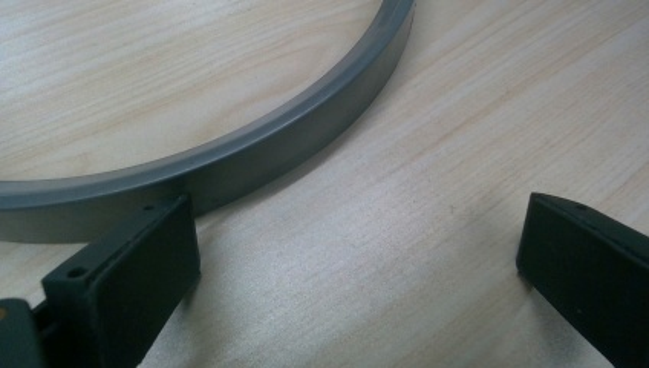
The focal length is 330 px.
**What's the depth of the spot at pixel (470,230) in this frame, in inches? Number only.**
4.0

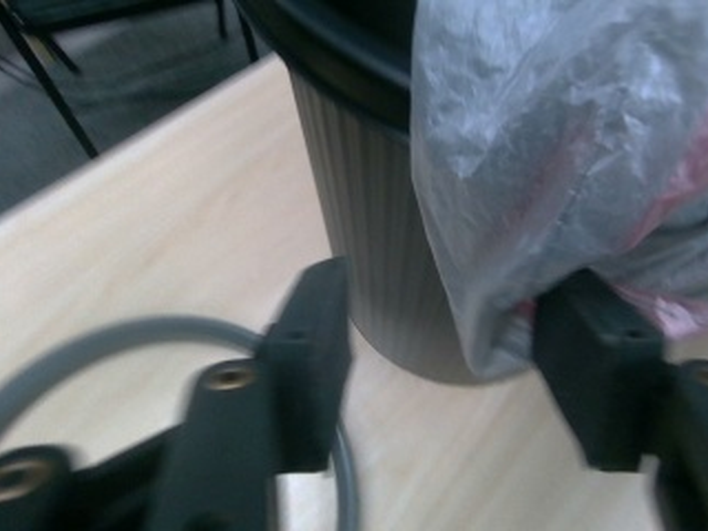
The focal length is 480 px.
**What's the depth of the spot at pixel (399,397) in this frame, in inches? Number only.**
13.1

